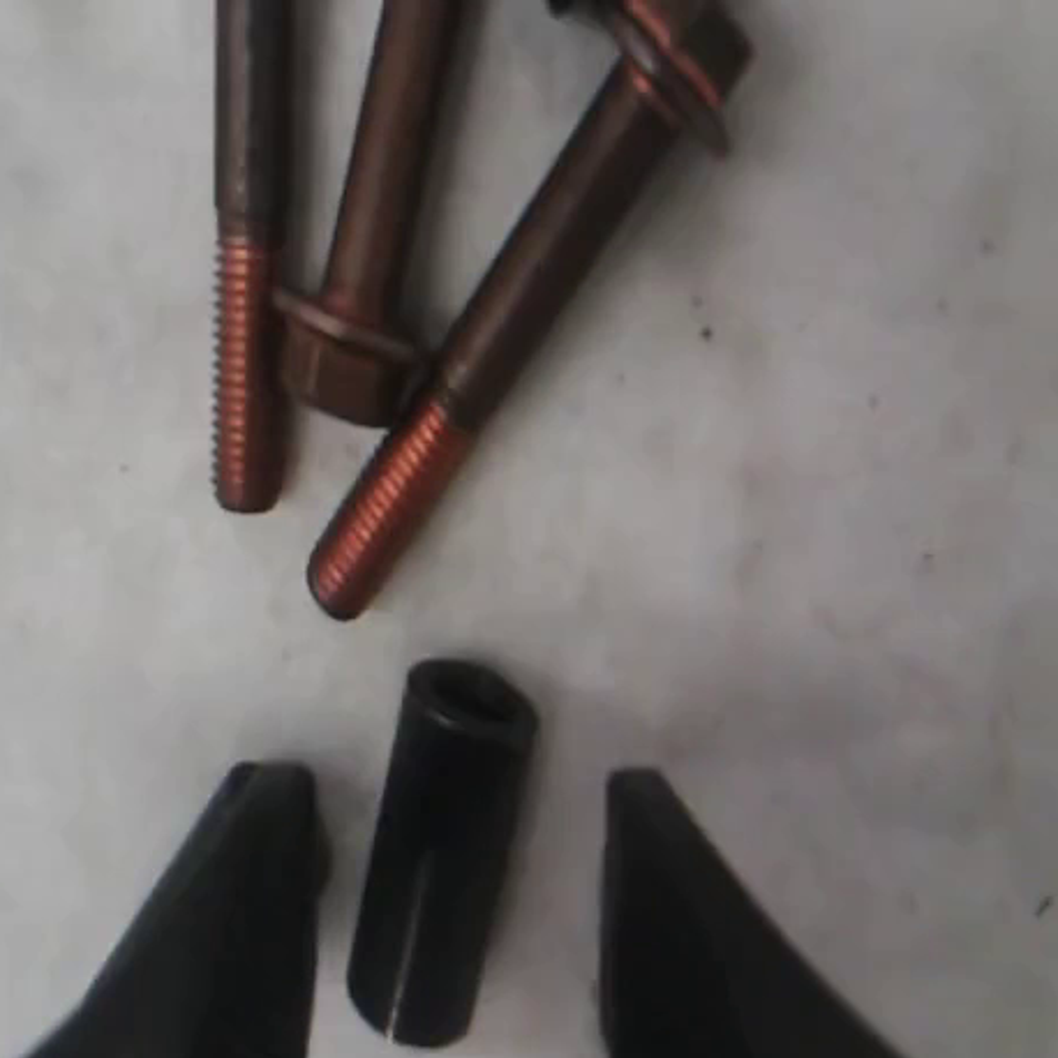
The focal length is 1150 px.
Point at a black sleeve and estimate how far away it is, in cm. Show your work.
Pixel: (446, 855)
Edges: (401, 1042), (482, 663)
Span in the image = sqrt((482 - 401)^2 + (1042 - 663)^2) = 388 px
Physical span: about 4.6 cm
Depth = focal length * physical span / span in the image = 1150 * 4.6 / 388 = 13.6 cm
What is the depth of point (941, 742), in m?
0.138
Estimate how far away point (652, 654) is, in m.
0.140
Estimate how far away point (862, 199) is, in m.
0.123
